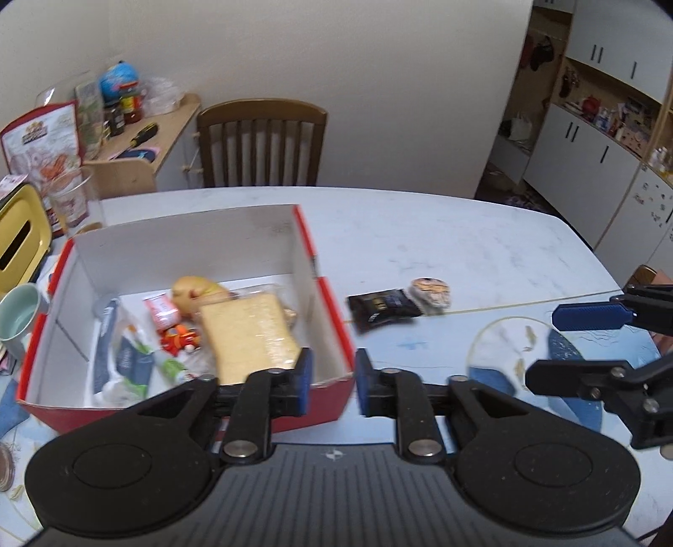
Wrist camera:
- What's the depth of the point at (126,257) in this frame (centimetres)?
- Roughly 31.5 cm
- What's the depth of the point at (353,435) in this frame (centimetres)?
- Roughly 27.7 cm
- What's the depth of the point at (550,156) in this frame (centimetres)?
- Roughly 200.5 cm
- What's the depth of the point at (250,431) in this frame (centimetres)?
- Roughly 6.6 cm
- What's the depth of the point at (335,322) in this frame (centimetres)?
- Roughly 24.2 cm
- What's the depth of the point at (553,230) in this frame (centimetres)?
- Roughly 62.2 cm
